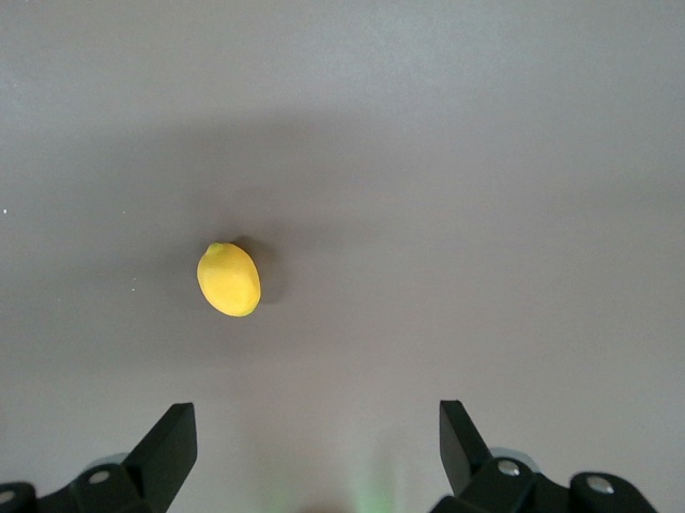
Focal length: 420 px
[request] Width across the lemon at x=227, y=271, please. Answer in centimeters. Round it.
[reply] 6 centimeters
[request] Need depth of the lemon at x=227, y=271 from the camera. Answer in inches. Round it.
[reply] 18 inches
